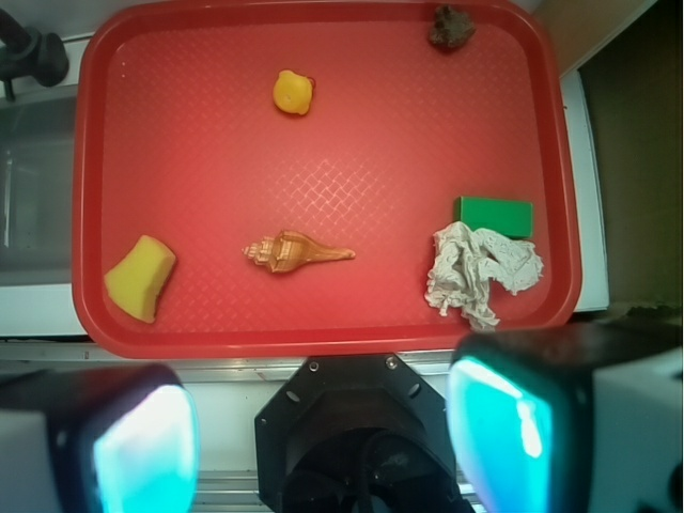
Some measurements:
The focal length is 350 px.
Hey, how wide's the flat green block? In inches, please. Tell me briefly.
A grasp on the flat green block requires a jaw opening of about 1.1 inches.
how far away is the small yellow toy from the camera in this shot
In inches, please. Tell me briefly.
The distance from the camera to the small yellow toy is 11.2 inches.
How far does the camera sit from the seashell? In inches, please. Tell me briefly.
The seashell is at a depth of 10.6 inches.
